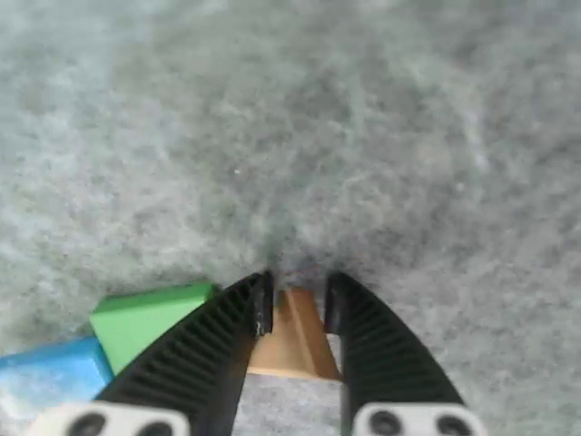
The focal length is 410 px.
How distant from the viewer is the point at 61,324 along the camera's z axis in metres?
0.126

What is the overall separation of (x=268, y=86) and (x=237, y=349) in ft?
0.205

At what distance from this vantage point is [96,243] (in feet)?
0.378

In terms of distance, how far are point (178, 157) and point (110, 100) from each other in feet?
0.066

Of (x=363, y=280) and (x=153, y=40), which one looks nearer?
(x=153, y=40)

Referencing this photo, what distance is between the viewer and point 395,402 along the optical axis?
3.18 inches

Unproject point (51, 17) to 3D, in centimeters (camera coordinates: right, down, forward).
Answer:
(-5.6, -4.5, 9.2)

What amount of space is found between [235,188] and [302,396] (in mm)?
75

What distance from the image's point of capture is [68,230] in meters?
0.113

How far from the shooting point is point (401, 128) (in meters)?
0.098

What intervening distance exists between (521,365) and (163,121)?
0.125m

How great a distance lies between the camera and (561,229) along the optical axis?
0.107 meters

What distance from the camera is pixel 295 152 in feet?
0.335

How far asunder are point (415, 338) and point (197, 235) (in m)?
0.062

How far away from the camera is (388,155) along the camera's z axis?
0.101m

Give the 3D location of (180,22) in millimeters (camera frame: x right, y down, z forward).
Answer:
(-26, -43, 91)

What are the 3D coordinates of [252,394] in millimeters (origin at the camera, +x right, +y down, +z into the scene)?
(-15, 58, 136)

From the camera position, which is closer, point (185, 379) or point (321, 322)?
point (185, 379)

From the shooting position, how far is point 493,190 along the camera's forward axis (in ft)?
0.340

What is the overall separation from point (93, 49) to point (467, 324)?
0.122 meters
